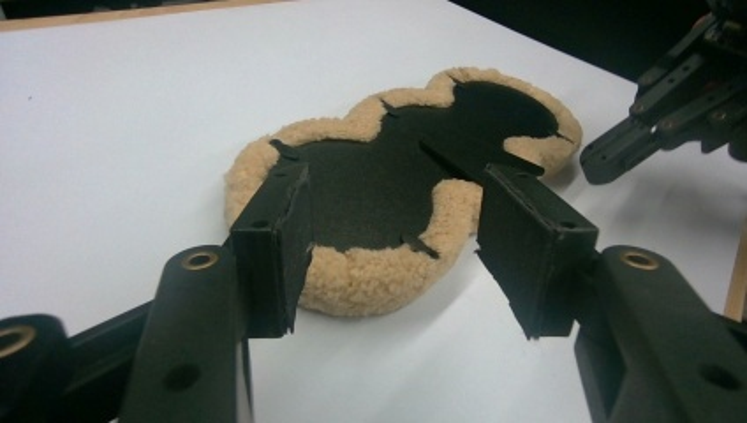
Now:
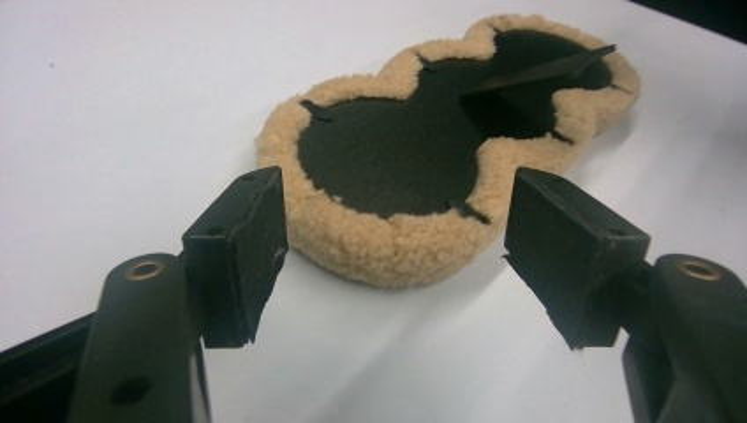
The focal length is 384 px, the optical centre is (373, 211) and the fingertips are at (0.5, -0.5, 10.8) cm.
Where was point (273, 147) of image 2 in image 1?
[241, 182]
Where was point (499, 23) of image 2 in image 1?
[459, 75]
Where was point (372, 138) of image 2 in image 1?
[336, 177]
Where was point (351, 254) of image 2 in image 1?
[309, 284]
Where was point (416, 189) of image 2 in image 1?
[374, 225]
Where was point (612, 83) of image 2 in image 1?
[557, 132]
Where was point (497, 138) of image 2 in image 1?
[450, 180]
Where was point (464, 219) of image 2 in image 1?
[415, 253]
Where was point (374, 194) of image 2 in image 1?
[334, 229]
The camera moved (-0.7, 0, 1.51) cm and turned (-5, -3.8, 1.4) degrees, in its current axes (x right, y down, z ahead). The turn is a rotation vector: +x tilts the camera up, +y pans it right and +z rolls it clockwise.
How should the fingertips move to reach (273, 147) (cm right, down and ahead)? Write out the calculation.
In image 1: (241, 182)
Lens distortion: small
Corrected for the turn = (241, 182) rotated by (5, 3.8, -1.4) degrees = (267, 152)
Disparity in x = 267 - 273 = -6 px, too small to triangulate
Depth by eye ≈ 18.3 cm
Right of the camera = (x - centre x) · depth / focal length = (273 - 373) · 18.3 / 384 = -4.8 cm
Down from the camera = (y - centre y) · depth / focal length = (147 - 211) · 18.3 / 384 = -3.1 cm
From the fingertips = (right, down, depth) - fingertips = (-4.8, -3.1, 18.3) - (0.5, -0.5, 10.8) = (-5.3, -2.6, 7.5) cm
Would the fingertips close on that exact spot? no
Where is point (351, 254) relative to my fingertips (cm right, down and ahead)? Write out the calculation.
In image 1: (309, 284)
Lens distortion: small
Corrected for the turn = (309, 284) rotated by (5, 3.8, -1.4) degrees = (337, 250)
Disparity in x = 337 - 351 = -14 px
Pixels from centre = 337 - 373 = -36 px
Depth = (focal length · move right - pixels from centre · move ahead) / disparity = (384 · (-0.7) - (-36) · 1.51) / (-14) = (-268.8 - (-54.36)) / (-14) = -214.44 / (-14) = 15.3 cm
Right of the camera = (x - centre x) · depth / focal length = (351 - 373) · 15.3 / 384 = -0.9 cm
Down from the camera = (y - centre y) · depth / focal length = (254 - 211) · 15.3 / 384 = 1.7 cm
From the fingertips = (right, down, depth) - fingertips = (-0.9, 1.7, 15.3) - (0.5, -0.5, 10.8) = (-1.4, 2.2, 4.5) cm
Would the fingertips close on that exact spot? no
